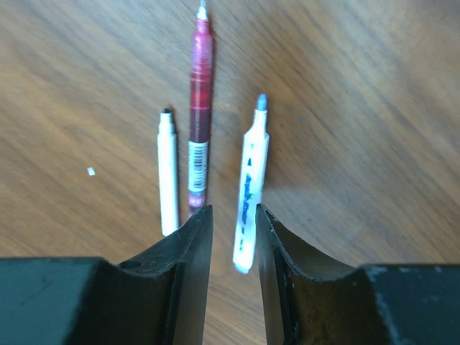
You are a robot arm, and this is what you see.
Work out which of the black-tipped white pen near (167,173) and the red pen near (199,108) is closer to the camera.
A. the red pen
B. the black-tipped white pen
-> A
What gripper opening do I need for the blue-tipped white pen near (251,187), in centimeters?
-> 1.3 cm
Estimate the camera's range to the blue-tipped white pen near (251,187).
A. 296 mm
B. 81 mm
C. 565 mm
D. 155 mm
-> D
